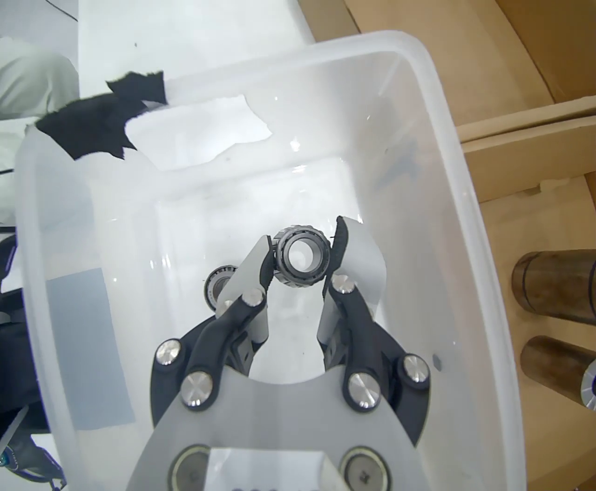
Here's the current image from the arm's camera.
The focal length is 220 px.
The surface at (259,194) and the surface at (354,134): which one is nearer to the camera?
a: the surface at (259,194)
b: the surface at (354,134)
b: the surface at (354,134)
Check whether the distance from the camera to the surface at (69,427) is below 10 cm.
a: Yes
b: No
b: No
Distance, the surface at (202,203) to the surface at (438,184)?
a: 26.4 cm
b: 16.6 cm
b: 16.6 cm
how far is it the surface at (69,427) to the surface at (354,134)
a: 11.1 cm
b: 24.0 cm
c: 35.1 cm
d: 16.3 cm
c: 35.1 cm
